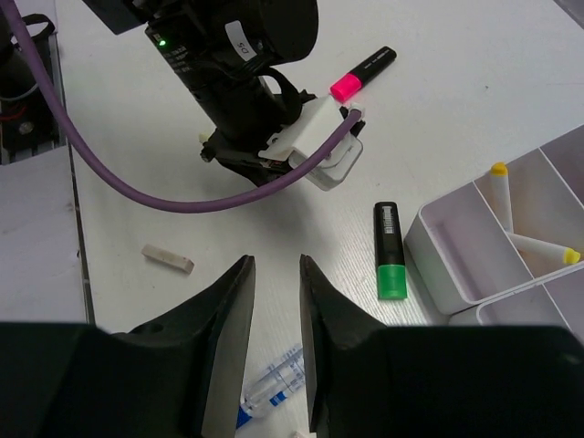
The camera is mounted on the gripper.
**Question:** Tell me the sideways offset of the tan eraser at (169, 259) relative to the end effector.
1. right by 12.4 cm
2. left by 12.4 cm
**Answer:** 2

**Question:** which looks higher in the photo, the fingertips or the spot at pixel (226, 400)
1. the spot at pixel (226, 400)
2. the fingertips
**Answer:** 2

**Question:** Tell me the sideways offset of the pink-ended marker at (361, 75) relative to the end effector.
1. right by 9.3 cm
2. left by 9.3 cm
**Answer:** 1

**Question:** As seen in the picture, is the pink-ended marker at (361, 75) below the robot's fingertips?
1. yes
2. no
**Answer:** 2

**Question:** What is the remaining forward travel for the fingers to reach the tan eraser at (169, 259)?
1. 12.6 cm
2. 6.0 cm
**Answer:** 1

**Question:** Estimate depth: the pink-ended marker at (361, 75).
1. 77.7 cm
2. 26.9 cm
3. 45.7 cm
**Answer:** 3

